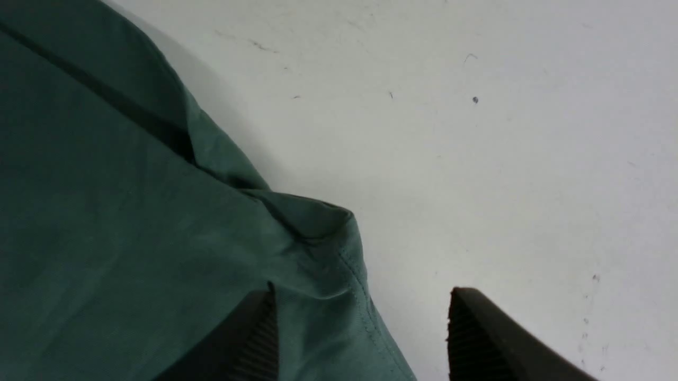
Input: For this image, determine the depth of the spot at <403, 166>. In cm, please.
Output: 24.3 cm
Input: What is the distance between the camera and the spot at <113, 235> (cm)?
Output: 21.7 cm
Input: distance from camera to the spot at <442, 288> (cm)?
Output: 23.0 cm
